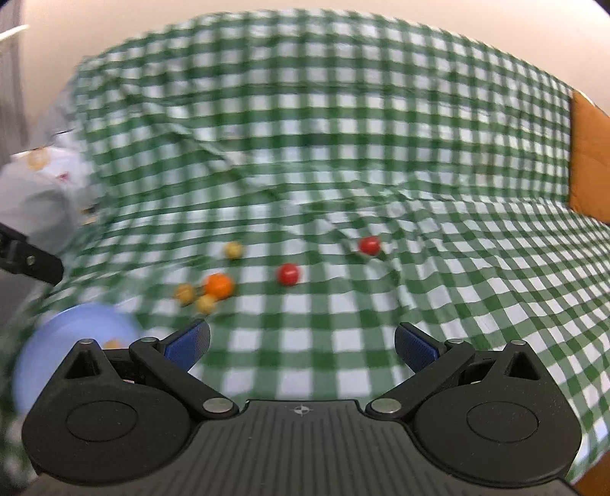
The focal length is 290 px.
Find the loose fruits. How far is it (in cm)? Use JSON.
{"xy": [219, 285], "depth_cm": 36.4}
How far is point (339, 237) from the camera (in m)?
0.473
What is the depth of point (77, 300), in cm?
30.9
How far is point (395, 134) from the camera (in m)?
0.568
